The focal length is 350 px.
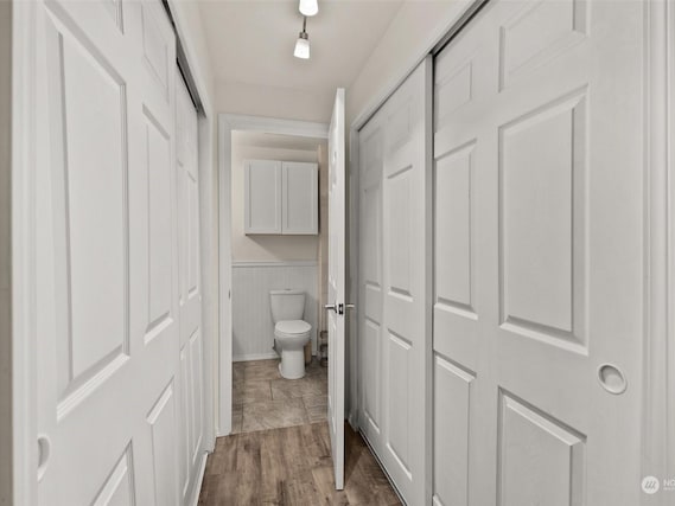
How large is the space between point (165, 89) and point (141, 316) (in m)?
0.73

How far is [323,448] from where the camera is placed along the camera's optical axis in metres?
2.14

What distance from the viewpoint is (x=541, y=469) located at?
91 cm

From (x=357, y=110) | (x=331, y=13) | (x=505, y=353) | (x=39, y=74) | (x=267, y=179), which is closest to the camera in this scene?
(x=39, y=74)

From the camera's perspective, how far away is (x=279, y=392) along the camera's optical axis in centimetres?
297

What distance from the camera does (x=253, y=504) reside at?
1.68 m

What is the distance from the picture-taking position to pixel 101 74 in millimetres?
706

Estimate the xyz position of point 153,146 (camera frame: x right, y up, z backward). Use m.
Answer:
(-0.53, 0.31, -1.03)

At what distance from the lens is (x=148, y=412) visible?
0.99 metres

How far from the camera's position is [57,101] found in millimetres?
560

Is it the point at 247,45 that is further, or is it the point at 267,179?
the point at 267,179

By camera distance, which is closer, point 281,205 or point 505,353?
point 505,353

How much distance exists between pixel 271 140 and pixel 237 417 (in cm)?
261

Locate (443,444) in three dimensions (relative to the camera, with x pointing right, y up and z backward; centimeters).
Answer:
(43, -77, -139)

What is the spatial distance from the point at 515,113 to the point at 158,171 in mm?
1065

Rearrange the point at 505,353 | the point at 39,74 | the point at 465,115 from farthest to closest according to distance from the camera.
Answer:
the point at 465,115 > the point at 505,353 > the point at 39,74

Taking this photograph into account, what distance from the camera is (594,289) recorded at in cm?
76

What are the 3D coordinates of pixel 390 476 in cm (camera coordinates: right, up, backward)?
(28, -115, -179)

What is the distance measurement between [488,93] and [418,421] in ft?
4.35

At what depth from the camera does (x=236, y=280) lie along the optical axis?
149 inches

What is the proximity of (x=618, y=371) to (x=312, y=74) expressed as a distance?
7.44 feet

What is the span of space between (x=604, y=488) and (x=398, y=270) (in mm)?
1100

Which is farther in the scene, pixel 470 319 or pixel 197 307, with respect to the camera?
pixel 197 307
